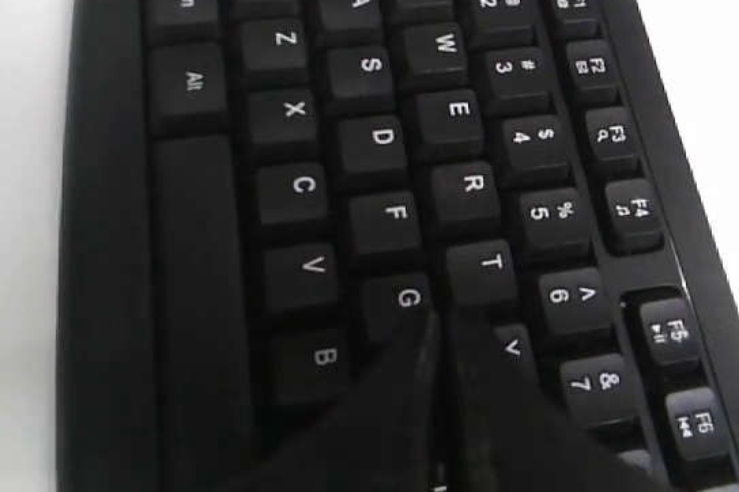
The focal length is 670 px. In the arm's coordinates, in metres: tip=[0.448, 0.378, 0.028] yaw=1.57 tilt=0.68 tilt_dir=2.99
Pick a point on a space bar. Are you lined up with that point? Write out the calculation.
Space bar: at (207, 435)
Going straight down, the gripper lands at: (430, 395)
Gap right in the picture ≈ -0.043 m
Gap up in the picture ≈ -0.008 m
Picture right, in the arm's axes = (cos(yaw), sin(yaw)) = (cos(1.57), sin(1.57)) = (0.001, 1.000)
Picture up, in the arm's axes = (-sin(yaw), cos(yaw)) = (-1.000, 0.001)
Move = gap right × picture right + gap up × picture up = -0.043 × (0.001, 1.000) + (-0.008) × (-1.000, 0.001) = (0.008, -0.043) m
Target = tip + move = (0.448, 0.378) + (0.008, -0.043) = (0.456, 0.335) m
Length of the move = √(0.008² + (-0.043)²) = 0.044 m
Lined up (within 0.02 m)? 0.044 ≥ 0.02, so no
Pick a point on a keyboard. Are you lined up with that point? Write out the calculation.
Keyboard: at (355, 116)
Going straight down, the gripper lands at: (430, 395)
Gap right in the picture ≈ -0.018 m
Gap up in the picture ≈ 0.062 m
Picture right, in the arm's axes = (cos(yaw), sin(yaw)) = (cos(1.57), sin(1.57)) = (0.001, 1.000)
Picture up, in the arm's axes = (-sin(yaw), cos(yaw)) = (-1.000, 0.001)
Move = gap right × picture right + gap up × picture up = -0.018 × (0.001, 1.000) + 0.062 × (-1.000, 0.001) = (-0.062, -0.018) m
Target = tip + move = (0.448, 0.378) + (-0.062, -0.018) = (0.386, 0.360) m
Length of the move = √((-0.062)² + (-0.018)²) = 0.065 m
Lined up (within 0.02 m)? 0.065 ≥ 0.02, so no
